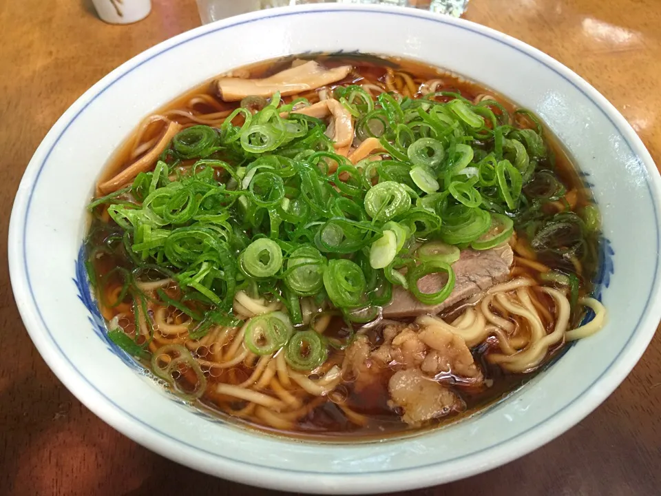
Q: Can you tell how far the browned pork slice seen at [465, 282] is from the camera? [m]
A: Roughly 0.213 meters from the viewpoint.
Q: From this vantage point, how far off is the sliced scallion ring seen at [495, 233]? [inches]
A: Approximately 8.6 inches.
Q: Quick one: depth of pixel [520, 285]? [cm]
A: Approximately 21.8 centimeters.
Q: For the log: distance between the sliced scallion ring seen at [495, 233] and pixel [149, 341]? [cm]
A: 11.5 centimeters or so.
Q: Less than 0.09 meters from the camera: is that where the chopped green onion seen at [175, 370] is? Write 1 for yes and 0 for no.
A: 0
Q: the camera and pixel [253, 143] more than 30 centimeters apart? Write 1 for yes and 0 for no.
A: 0
